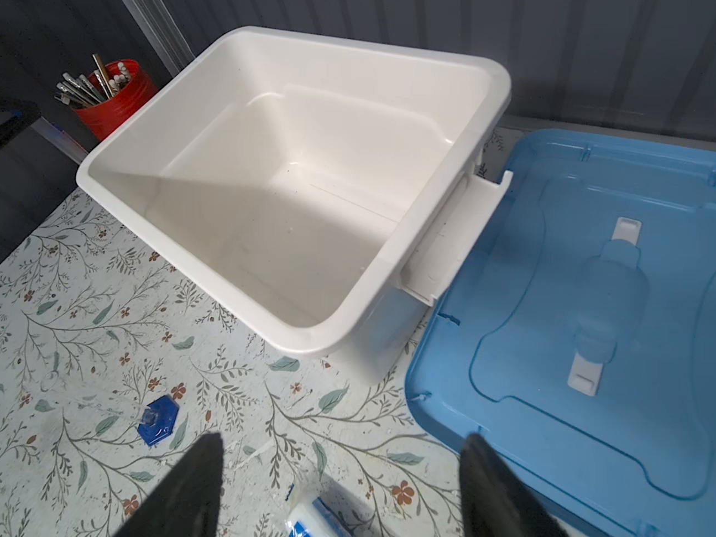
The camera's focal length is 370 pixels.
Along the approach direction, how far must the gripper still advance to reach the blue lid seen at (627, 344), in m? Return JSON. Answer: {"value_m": 0.163}
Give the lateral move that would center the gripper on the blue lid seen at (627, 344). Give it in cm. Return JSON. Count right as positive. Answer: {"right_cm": 22.9}
